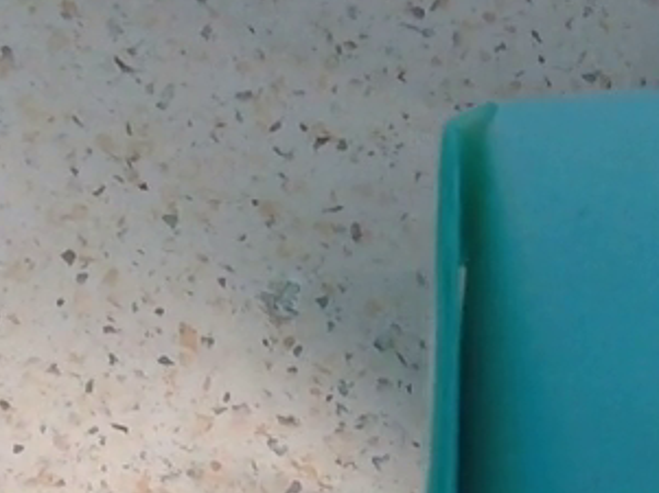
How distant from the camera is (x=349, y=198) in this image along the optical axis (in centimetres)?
16.9

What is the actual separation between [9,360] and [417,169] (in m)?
0.085

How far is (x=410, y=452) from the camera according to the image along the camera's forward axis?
16.5 cm

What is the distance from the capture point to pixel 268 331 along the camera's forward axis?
0.547ft

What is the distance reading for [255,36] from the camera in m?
0.172

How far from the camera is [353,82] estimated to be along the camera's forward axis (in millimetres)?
171

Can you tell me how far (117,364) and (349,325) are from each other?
1.75 inches

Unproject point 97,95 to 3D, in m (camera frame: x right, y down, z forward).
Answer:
(-0.043, -0.028, 0.170)

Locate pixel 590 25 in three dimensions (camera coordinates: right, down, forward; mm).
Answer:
(53, -45, 173)

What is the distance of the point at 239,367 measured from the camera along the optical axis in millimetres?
166

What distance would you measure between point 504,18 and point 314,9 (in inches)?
1.49

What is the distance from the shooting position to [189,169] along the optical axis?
169 millimetres

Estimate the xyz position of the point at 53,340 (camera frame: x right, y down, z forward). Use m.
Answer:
(-0.051, 0.018, 0.166)

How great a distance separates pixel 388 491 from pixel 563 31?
0.099 metres

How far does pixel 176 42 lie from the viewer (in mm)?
171

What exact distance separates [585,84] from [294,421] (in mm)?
89

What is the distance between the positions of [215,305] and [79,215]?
1.18 inches

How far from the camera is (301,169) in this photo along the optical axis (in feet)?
0.557
